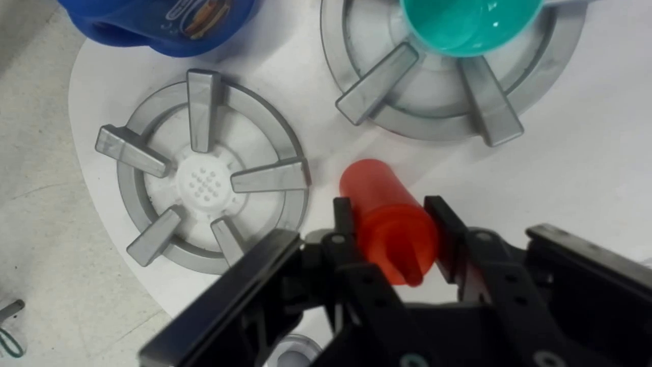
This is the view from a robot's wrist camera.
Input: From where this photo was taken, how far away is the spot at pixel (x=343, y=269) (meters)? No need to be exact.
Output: 0.10 m.
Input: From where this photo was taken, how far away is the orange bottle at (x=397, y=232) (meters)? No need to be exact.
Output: 0.14 m.
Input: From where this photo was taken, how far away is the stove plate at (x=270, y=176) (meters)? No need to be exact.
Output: 0.23 m.
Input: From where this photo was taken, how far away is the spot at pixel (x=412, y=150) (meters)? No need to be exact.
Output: 0.23 m.
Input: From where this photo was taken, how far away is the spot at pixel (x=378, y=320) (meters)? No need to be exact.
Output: 0.08 m.
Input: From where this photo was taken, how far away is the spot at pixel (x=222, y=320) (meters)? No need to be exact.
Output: 0.09 m.
